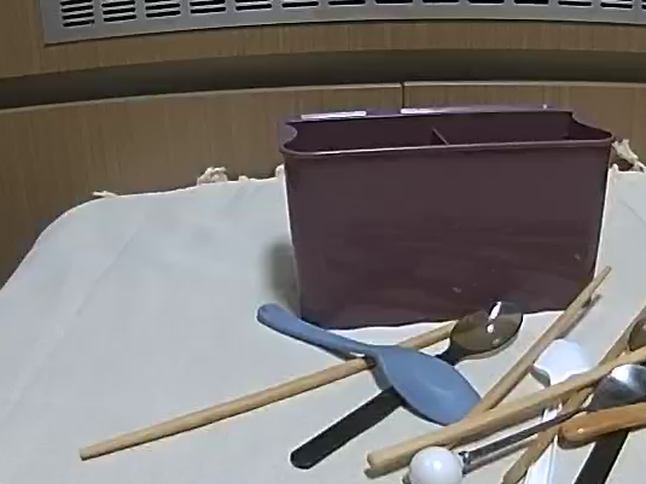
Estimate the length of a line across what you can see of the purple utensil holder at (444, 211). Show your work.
True size ≈ 18.0 cm
Opposite edges: (288, 225), (605, 200)
Size in pixels = √((605 - 288)² + (225 - 200)²) = 318 px
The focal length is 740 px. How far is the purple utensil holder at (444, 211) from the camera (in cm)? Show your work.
Distance = focal length · true size / size in pixels = 740 · 18.0 / 318 = 41.9 cm
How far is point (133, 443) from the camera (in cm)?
33.1
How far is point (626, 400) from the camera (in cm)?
33.5
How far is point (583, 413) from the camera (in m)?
0.328
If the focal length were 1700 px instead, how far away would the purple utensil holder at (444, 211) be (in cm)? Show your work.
Distance = focal length · true size / size in pixels = 1700 · 18.0 / 318 = 96.2 cm
